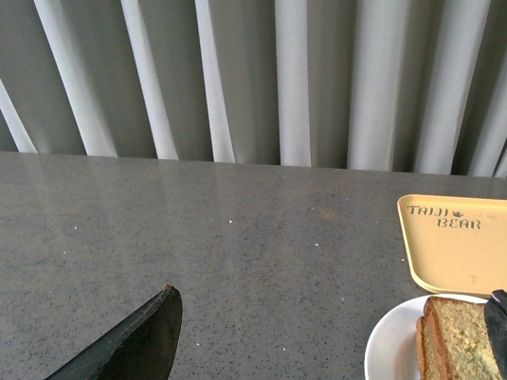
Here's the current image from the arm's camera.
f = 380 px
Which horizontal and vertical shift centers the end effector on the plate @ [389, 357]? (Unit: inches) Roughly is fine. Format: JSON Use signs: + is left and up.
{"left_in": -3, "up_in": -8}

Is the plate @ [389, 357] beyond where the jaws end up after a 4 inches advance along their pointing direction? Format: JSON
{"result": true}

